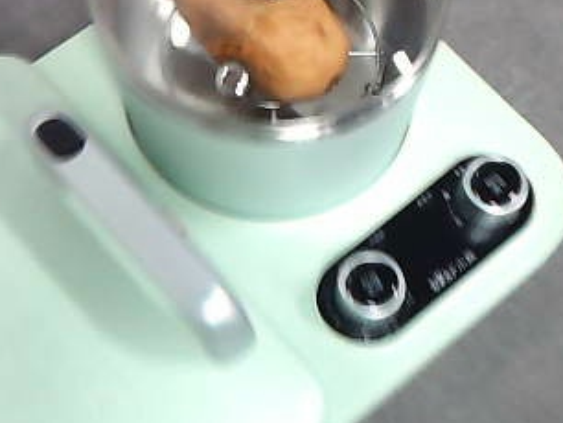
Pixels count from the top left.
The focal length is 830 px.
breadth of the knob at x=492, y=195 (cm): 4
